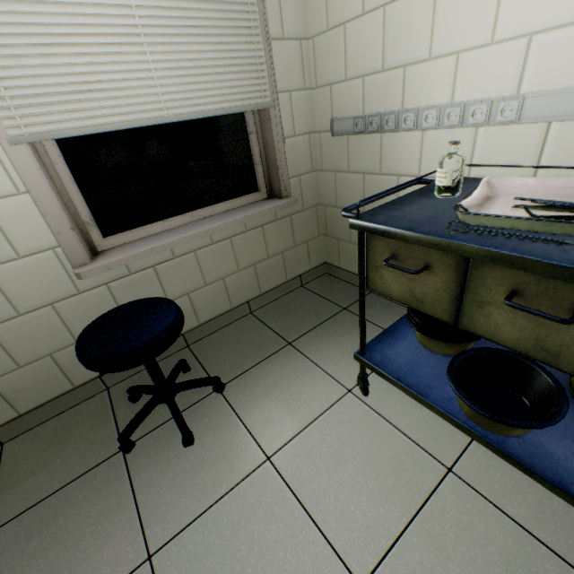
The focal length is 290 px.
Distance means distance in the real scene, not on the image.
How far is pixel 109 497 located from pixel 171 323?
75 centimetres

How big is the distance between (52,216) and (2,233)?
0.64ft

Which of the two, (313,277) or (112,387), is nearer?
(112,387)

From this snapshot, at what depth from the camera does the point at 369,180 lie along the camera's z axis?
1800 mm

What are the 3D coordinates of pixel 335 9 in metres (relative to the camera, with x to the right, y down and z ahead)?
(0.26, -1.48, 1.53)

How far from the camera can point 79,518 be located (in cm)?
112

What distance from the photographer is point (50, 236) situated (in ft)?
4.34

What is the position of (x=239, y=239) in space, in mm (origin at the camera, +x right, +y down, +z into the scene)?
(-315, -321, 1918)

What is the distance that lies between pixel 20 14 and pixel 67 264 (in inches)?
37.3

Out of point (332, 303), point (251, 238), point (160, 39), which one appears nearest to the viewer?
point (160, 39)

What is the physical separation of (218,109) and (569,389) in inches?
76.2

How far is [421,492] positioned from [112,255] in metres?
1.73

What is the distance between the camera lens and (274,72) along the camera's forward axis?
1663 mm

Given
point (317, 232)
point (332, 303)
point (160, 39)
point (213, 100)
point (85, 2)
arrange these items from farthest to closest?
point (317, 232), point (332, 303), point (213, 100), point (160, 39), point (85, 2)

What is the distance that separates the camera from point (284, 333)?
6.26 ft

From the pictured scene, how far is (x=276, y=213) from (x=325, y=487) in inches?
63.0

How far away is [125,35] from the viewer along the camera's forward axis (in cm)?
121

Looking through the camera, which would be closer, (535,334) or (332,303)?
(535,334)

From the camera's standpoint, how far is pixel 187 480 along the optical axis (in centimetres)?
119

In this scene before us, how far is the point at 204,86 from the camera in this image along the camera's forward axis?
146 cm

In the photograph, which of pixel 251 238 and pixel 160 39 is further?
pixel 251 238

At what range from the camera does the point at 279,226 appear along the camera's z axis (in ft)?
6.81

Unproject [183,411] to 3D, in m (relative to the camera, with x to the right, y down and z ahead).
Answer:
(-0.54, 0.64, 1.49)
